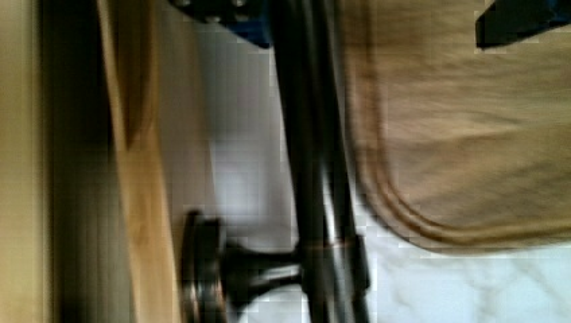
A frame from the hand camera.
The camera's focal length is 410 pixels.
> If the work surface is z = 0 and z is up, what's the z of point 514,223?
Its height is 0.6 inches.
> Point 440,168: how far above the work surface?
Its height is 0.6 inches.
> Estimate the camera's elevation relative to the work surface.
The camera is at 9.3 inches.
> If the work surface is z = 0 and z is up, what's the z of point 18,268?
Its height is 5.2 inches.
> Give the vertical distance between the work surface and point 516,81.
It's 0.6 inches up.
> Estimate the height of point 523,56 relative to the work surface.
Its height is 0.6 inches.
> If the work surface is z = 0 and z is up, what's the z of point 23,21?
It's 5.2 inches up.
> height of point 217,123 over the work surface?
It's 0.0 inches up.
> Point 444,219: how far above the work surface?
It's 0.6 inches up.
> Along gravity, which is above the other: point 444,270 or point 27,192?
Point 27,192 is higher.
